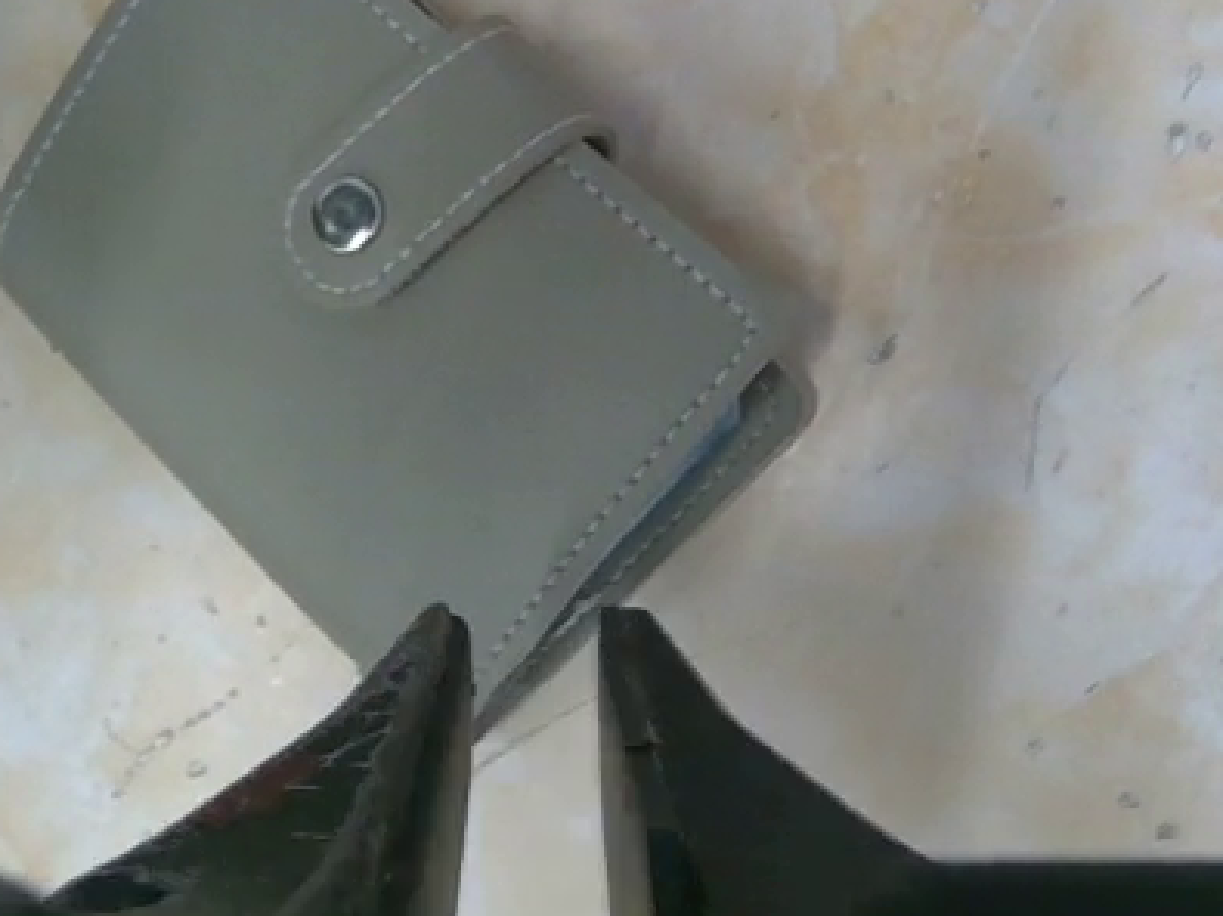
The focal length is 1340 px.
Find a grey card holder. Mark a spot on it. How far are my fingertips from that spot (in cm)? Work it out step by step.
Where the fingertips would meet: at (537, 630), depth ≈ 14.9 cm
Grey card holder: at (329, 249), depth ≈ 17.1 cm
Ahead = object depth - fingertip depth = 17.1 - 14.9 = 2.2 cm
Right of the fingertips ≈ -2.7 cm
Down from the fingertips ≈ -4.6 cm
Total distance = √(ahead² + right² + down²) = √(2.2² + (-2.7)² + (-4.6)²) = 5.8 cm
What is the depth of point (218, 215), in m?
0.184
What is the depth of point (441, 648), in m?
0.129
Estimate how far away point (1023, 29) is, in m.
0.164
